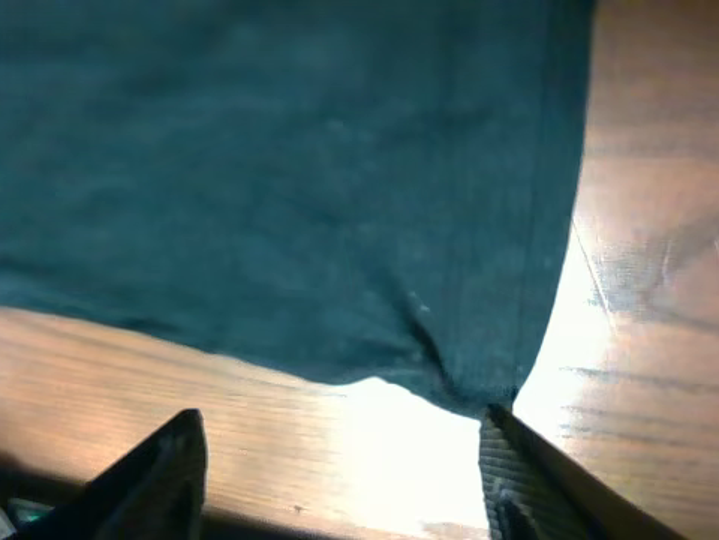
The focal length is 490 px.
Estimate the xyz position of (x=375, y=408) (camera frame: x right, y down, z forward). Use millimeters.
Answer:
(7, 61, 216)

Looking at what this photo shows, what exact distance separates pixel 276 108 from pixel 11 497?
0.37 meters

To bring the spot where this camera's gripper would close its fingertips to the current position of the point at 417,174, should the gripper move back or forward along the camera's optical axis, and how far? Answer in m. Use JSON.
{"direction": "forward", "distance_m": 0.064}

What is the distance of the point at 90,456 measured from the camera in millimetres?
313

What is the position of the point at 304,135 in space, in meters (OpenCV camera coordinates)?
(-0.019, -0.045, 0.164)

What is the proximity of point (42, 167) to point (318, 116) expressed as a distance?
0.439ft

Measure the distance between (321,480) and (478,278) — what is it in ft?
0.48

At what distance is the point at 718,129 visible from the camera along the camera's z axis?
0.429 ft

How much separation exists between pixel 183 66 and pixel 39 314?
174mm

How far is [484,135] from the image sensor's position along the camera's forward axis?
0.15 metres

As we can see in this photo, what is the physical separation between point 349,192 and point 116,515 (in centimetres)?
12.6

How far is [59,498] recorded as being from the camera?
0.34m

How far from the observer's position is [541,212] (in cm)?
15.3

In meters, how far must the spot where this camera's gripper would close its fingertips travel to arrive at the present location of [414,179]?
0.09

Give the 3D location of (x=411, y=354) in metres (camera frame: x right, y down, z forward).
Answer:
(0.020, 0.033, 0.193)

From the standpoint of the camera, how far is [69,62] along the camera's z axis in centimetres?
17.7

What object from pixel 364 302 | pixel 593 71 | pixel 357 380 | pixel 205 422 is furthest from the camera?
pixel 205 422

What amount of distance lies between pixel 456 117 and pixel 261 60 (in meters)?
0.07

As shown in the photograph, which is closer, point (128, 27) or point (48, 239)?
point (128, 27)

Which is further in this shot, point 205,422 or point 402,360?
point 205,422

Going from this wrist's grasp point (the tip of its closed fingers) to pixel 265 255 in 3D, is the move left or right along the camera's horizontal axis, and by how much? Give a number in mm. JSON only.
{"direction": "left", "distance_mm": 33}

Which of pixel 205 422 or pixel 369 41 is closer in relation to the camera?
pixel 369 41

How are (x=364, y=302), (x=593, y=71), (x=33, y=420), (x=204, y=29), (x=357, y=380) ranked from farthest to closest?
1. (x=33, y=420)
2. (x=357, y=380)
3. (x=364, y=302)
4. (x=204, y=29)
5. (x=593, y=71)

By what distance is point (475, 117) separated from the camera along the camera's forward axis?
145 millimetres

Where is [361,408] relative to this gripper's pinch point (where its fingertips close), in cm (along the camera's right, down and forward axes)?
(0.5, 2.8, 12.4)

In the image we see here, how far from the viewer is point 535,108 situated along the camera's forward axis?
5.50 inches

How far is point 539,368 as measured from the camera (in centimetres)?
18.1
